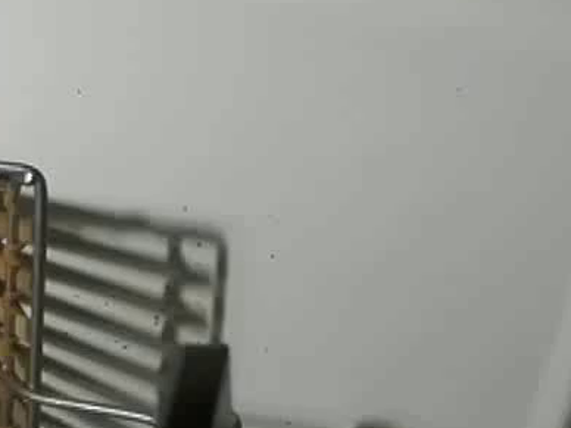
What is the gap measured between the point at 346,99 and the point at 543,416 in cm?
19.2

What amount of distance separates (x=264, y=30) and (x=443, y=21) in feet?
0.235

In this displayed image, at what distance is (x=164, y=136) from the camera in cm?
45.7

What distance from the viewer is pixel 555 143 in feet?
1.499

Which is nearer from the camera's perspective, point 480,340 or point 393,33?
point 393,33

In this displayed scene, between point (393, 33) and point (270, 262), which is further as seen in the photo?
point (270, 262)

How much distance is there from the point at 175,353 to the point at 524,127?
189 millimetres

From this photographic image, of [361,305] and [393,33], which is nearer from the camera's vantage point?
[393,33]

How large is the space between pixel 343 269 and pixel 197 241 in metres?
0.066

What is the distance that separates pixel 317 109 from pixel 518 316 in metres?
0.139

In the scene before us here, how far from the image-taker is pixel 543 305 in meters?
0.492

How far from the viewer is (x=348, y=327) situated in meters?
0.499

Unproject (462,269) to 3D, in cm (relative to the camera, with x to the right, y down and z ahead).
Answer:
(8.0, 2.5, 48.5)

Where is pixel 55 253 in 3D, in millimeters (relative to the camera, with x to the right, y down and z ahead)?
(-101, 18, 480)

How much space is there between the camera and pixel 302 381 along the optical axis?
0.511m

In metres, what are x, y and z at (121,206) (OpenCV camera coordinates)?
(-0.071, -0.003, 0.471)

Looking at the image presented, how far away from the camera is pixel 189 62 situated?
440mm

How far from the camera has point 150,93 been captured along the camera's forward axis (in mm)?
447

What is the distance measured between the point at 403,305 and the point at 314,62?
0.406 feet

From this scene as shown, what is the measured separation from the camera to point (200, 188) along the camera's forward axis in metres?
0.468

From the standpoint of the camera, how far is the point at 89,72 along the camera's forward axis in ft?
1.450
